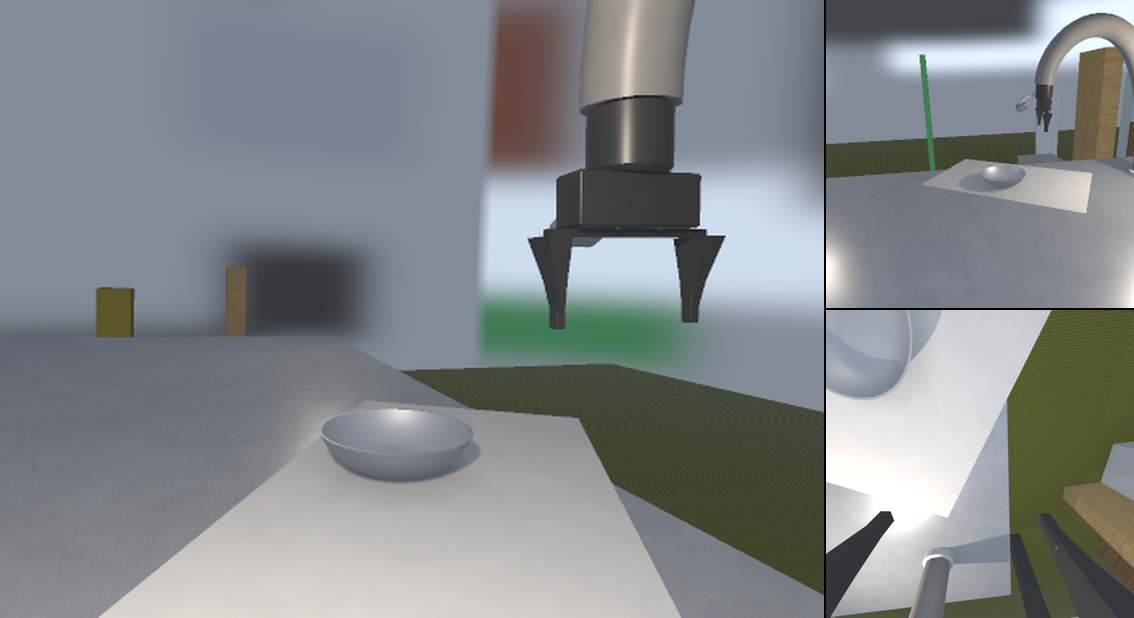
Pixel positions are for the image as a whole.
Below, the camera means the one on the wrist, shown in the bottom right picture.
**Which one is farther, camera-wise: the bowl at (867, 352) or point (903, 471)?**
Point (903, 471)

**Which one is farther, camera-wise: point (978, 560) or point (856, 472)?**
Point (978, 560)

**Which one is farther, camera-wise: point (964, 499) or point (1129, 510)?**
Point (1129, 510)

**Which one is farther, camera-wise: point (1058, 416) or point (1025, 315)?**
Point (1058, 416)

**Tell me how far it is between point (1025, 315) and point (1129, 510). A rough figure will do.**
Approx. 1397 millimeters

**If you stretched a string from the bowl at (867, 352) straight to point (1058, 416), how long would it be? A rough figure will do.**
Approx. 1125 millimeters

**Now find how far point (856, 472) is from point (903, 471). A rough figure will do.**
Approx. 92 millimeters

**Give the 3D distance separating point (964, 499) and point (978, 560). A rough figure will do.**
Approx. 249 millimeters

